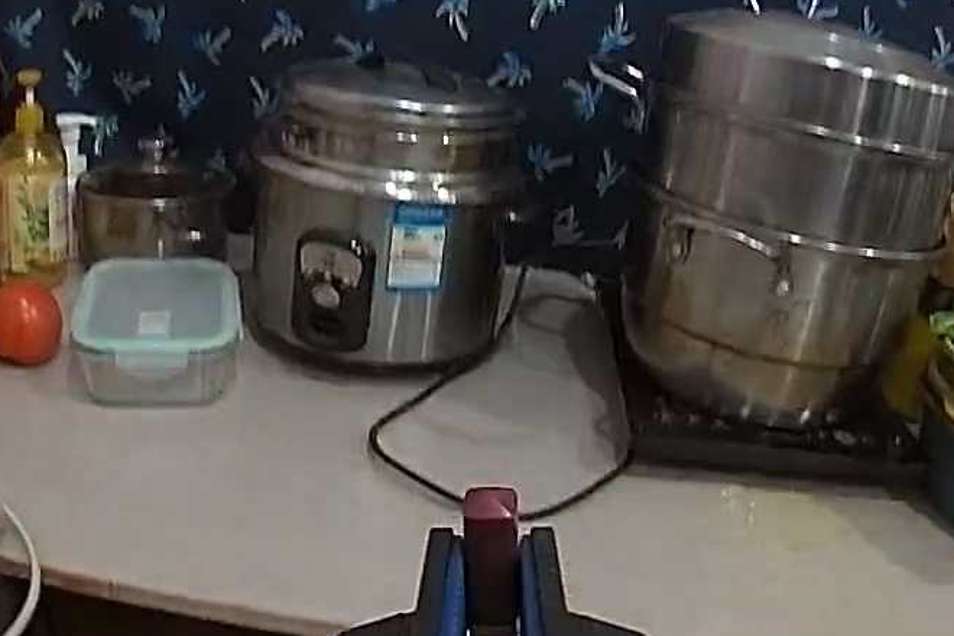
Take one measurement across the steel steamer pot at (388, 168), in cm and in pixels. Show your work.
Physical size ≈ 24.0 cm
Edge pixels: (256, 206), (520, 224)
Size in pixels = sqrt((520 - 256)^2 + (224 - 206)^2) = 265 px
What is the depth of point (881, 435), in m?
0.731
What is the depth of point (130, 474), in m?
0.613
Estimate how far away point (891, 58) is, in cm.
61.8
